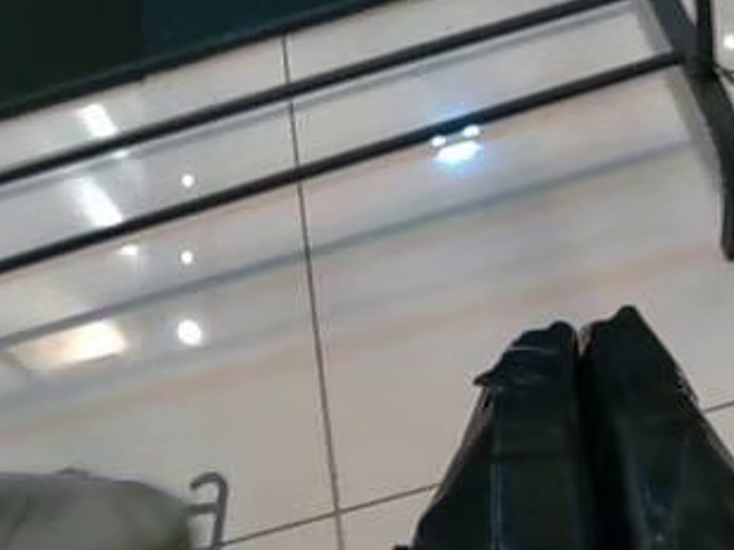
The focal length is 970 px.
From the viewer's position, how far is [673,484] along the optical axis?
7.0 centimetres

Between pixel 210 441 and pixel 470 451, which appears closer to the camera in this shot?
pixel 470 451

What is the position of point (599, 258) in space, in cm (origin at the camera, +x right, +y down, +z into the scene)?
(22.0, -1.5, 89.6)

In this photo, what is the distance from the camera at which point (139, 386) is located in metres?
0.966

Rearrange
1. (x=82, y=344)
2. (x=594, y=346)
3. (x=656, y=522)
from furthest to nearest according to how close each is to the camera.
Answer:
1. (x=82, y=344)
2. (x=594, y=346)
3. (x=656, y=522)

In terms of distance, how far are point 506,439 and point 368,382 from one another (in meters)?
0.824

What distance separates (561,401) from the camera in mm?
81

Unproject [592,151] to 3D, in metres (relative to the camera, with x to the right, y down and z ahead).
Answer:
(0.230, -0.126, 0.965)

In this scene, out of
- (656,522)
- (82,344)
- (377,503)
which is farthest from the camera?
(82,344)

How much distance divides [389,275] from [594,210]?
21.1 centimetres

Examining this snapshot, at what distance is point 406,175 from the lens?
40.06 inches

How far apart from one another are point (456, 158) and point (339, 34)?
0.856ft

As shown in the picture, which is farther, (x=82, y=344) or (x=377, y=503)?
(x=82, y=344)

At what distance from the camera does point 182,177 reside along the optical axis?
3.629 ft

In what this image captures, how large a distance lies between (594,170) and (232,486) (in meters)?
0.458

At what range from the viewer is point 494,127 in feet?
3.350

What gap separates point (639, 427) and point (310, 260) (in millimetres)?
918

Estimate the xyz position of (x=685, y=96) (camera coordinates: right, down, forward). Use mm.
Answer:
(332, -186, 972)

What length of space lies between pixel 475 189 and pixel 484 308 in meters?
0.143

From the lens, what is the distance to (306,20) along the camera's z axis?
1150mm

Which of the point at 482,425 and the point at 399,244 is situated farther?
the point at 399,244

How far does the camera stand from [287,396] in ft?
3.000

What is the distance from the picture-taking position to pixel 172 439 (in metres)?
0.924
